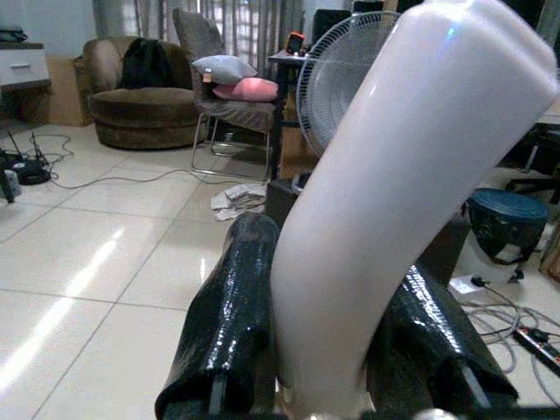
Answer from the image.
> Is the surface at (x=95, y=321) further away from the camera than the surface at (x=493, y=297)?
No.
> I need to know: is the surface at (x=55, y=296) over 230 centimetres from the camera?
No.
> Which is further off, the surface at (x=94, y=290) or the surface at (x=351, y=389)?
The surface at (x=94, y=290).
> Taking 190 centimetres as the threshold, is the surface at (x=511, y=219) beyond it from the camera?
No.
> Tell me the distance from the camera to the surface at (x=550, y=82).
About 6.4 centimetres.
> Not the pixel distance, the real one: how far is the surface at (x=511, y=219) from the surface at (x=55, y=296)?
About 133.6 centimetres.
> how far the surface at (x=94, y=290) from the surface at (x=550, y=82)
About 113.7 centimetres.
